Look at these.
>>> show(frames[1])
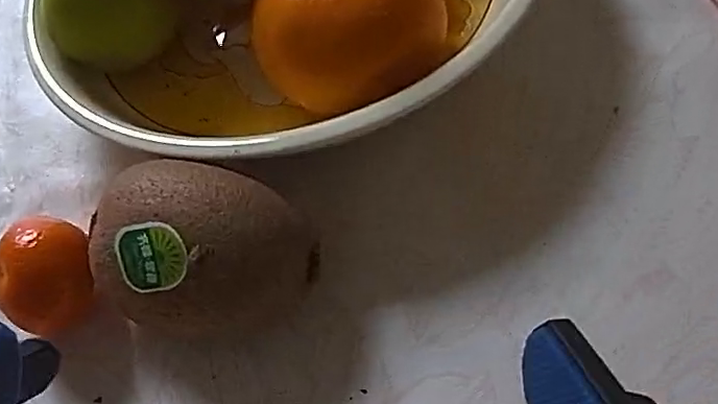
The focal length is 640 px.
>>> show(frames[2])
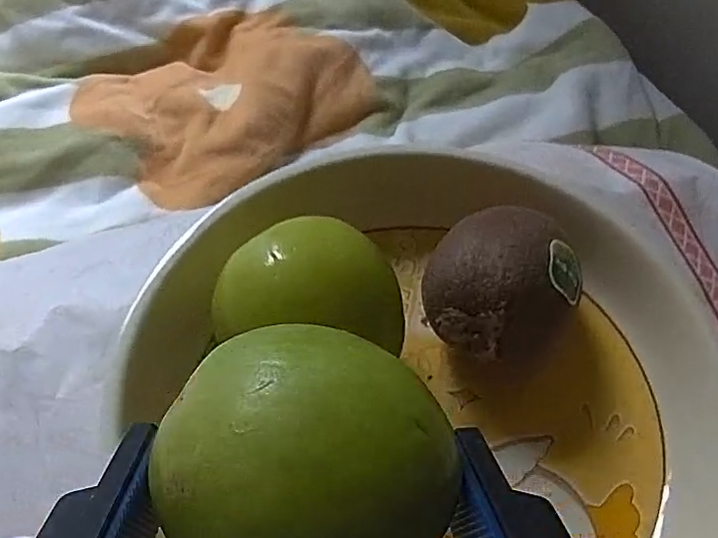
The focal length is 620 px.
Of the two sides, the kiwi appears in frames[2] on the right.
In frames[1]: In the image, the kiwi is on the left.
